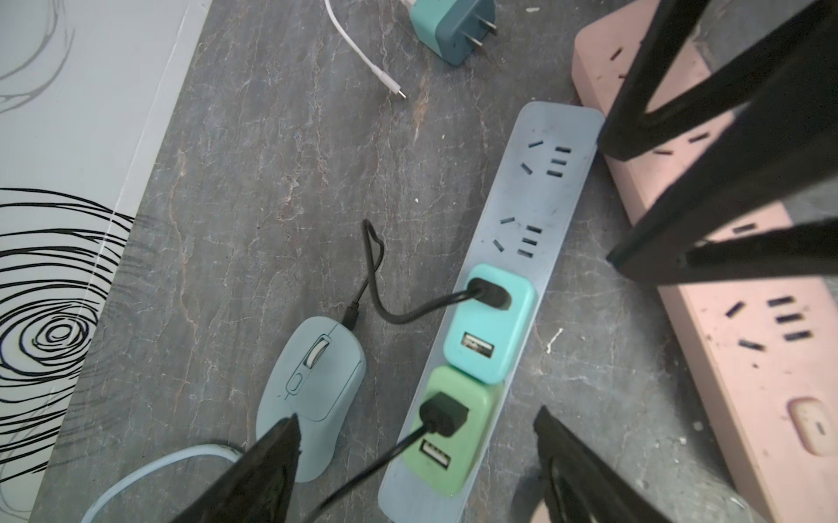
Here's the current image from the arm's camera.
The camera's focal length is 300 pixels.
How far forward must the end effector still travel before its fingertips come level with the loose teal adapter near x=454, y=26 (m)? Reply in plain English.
Depth-wise, along the approach, the loose teal adapter near x=454, y=26 lies in front of the fingers by 0.174 m.
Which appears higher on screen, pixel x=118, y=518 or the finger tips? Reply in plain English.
The finger tips are higher in the image.
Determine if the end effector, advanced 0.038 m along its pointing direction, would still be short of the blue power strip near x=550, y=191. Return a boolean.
true
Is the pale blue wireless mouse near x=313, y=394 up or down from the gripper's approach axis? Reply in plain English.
For pointing at the pale blue wireless mouse near x=313, y=394, the required vertical shift in the gripper frame is down.
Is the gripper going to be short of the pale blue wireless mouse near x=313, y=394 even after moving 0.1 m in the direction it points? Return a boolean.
false
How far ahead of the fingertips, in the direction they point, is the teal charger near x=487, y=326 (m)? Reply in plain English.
The axial distance from the jaws to the teal charger near x=487, y=326 is 0.027 m.
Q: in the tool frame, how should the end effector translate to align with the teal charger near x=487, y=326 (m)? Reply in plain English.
The gripper is lined up with the teal charger near x=487, y=326 once it moves 0.027 m right and 0.018 m up.
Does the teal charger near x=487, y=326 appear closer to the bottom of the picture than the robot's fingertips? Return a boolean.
False.
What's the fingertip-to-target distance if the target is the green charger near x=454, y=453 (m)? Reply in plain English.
The green charger near x=454, y=453 sits 0.024 m from the gripper's fingertips.
